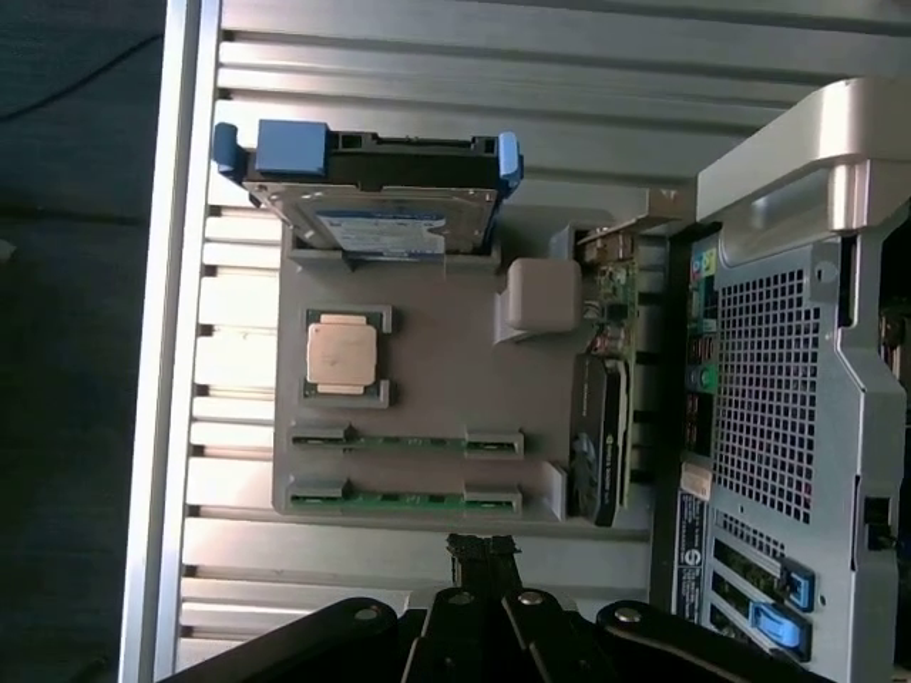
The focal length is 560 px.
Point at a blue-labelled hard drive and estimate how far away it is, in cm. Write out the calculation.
Position in the image: (375, 198)
Endpoints: (241, 185), (503, 199)
Apparent size = sqrt((503 - 241)**2 + (199 - 185)**2) = 262 px
Real size ~ 10.6 cm
Depth = focal length * real size / apparent size = 560 * 10.6 / 262 = 22.7 cm
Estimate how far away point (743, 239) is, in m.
0.307
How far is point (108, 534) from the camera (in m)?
1.184
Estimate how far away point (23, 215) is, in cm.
121.8
